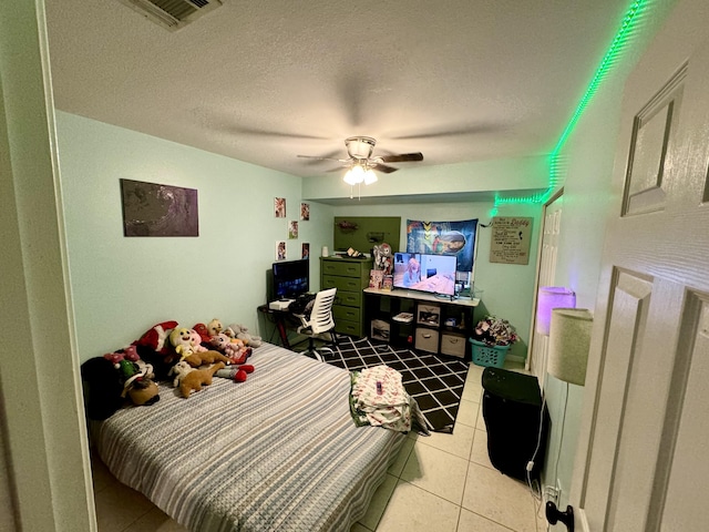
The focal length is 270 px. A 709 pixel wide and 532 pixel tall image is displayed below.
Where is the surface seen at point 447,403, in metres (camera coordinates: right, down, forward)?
(0.89, 1.32, 2.64)

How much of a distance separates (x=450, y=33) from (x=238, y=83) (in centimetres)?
105

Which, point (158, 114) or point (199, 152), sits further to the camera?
point (199, 152)

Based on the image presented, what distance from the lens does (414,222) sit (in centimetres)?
404

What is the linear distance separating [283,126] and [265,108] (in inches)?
11.8

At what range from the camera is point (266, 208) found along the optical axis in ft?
11.3

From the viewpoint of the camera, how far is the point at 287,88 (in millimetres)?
1471

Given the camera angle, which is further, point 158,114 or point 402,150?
point 402,150

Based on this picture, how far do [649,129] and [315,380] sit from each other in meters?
2.35

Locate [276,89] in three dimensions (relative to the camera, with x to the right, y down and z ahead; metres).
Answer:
(-0.42, -0.96, 1.49)

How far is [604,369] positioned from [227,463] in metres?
1.70

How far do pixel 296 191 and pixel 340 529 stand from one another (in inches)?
138

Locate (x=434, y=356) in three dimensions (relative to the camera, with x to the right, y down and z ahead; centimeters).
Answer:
(106, 119, 362)

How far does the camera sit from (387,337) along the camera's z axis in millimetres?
4059

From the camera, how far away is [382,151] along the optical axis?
2.52 meters

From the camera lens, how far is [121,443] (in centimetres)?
163

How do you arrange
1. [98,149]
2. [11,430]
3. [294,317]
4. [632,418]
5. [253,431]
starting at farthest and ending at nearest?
[294,317] → [98,149] → [253,431] → [632,418] → [11,430]

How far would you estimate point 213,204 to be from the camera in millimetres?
2828

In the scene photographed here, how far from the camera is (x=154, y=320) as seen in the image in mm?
2463

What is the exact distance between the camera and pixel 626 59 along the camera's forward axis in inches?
39.4

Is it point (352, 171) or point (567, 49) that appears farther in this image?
point (352, 171)

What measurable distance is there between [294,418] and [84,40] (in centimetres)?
219

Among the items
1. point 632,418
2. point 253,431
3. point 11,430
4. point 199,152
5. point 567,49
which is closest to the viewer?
point 11,430
